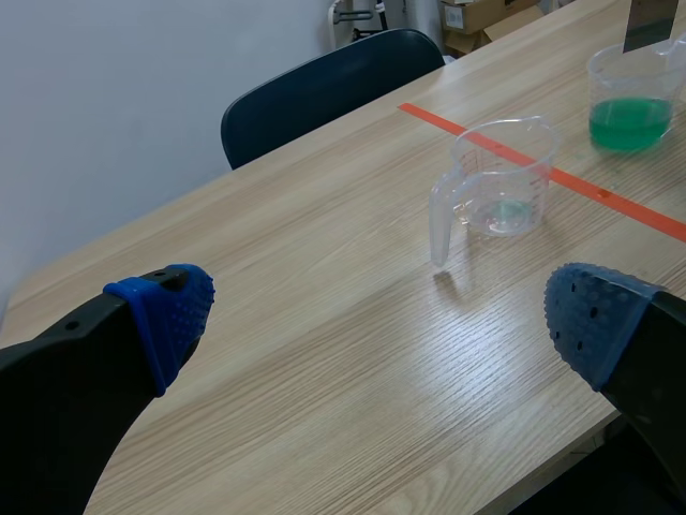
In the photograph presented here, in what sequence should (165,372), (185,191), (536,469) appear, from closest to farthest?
(165,372) → (536,469) → (185,191)

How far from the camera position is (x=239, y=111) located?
700mm

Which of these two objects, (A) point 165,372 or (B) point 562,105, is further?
(B) point 562,105

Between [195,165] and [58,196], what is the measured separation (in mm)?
377

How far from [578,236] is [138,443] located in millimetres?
434

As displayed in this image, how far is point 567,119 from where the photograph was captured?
52.9 cm

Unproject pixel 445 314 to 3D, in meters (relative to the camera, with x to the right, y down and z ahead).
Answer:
(0.087, 0.043, 0.368)

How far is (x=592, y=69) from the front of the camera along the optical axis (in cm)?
44.3

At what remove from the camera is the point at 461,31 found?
83.06 inches

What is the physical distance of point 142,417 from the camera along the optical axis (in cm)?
37.6

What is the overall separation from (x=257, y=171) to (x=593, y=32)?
0.60m

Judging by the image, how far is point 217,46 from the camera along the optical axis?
1.18 meters

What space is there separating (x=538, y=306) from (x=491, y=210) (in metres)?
0.10

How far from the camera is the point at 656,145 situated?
1.463 ft

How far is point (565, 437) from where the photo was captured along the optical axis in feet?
0.89

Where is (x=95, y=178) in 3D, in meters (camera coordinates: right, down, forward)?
(-0.462, -0.162, 0.771)

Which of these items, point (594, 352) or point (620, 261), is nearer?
point (594, 352)

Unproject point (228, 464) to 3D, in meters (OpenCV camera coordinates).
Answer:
(-0.091, 0.153, 0.324)

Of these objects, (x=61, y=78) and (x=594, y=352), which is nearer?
(x=594, y=352)

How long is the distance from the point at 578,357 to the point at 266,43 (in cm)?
161.8

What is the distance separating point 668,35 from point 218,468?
567 millimetres

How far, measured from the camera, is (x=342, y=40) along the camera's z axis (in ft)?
6.82

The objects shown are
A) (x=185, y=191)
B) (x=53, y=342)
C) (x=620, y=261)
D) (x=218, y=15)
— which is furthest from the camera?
(x=218, y=15)
